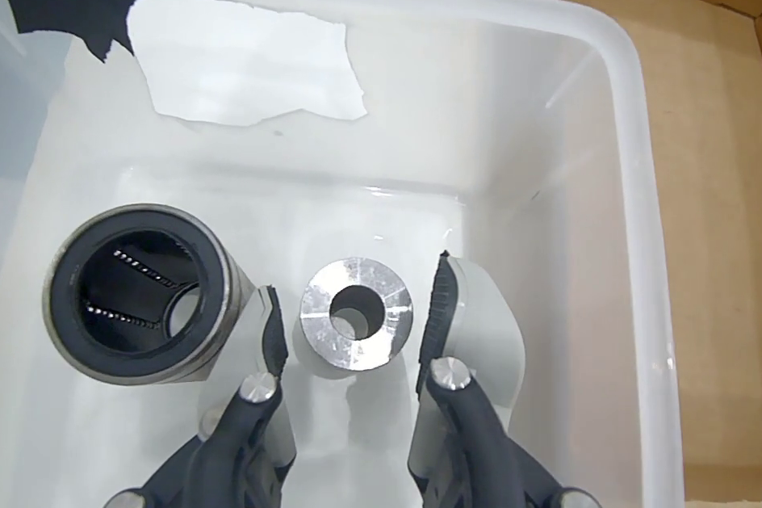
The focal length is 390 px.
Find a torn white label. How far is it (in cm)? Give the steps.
Pixel: (215, 60)
Edges: (134, 50), (356, 78)
Apparent size = sqrt((356 - 134)^2 + (78 - 50)^2) = 224 px
True size ≈ 7.3 cm
Distance = focal length * true size / apparent size = 390 * 7.3 / 224 = 12.7 cm
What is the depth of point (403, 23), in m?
0.110
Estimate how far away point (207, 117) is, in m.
0.155
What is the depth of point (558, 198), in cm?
13.0
